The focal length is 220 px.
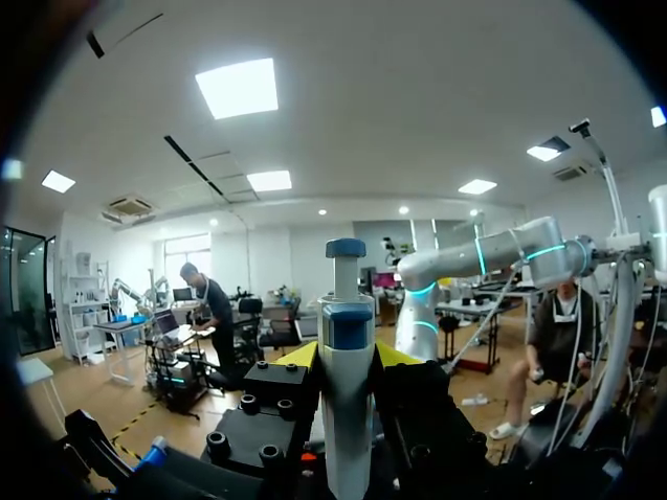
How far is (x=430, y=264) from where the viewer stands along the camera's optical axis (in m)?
0.56

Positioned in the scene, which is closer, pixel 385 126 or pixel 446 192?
pixel 385 126

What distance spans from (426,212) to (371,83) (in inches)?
166.99

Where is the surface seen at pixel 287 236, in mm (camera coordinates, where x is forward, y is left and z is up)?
(5256, 1103, 317)

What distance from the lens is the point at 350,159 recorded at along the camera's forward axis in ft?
8.92

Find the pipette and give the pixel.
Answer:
(347,364)

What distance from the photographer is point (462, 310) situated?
6.541ft

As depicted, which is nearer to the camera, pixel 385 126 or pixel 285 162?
pixel 385 126

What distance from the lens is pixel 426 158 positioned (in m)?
2.67

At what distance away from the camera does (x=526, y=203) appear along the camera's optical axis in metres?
4.35

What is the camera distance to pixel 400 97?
1.55 metres

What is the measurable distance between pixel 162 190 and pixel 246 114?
2.03 metres

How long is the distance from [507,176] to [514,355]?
3.00 meters

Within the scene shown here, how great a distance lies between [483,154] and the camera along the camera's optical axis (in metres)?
2.37

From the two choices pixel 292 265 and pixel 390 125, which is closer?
pixel 390 125

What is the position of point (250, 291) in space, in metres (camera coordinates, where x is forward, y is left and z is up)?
(4.906, 1.946, -0.951)

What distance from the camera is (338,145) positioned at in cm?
236.9

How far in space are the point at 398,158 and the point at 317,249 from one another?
3.11 meters
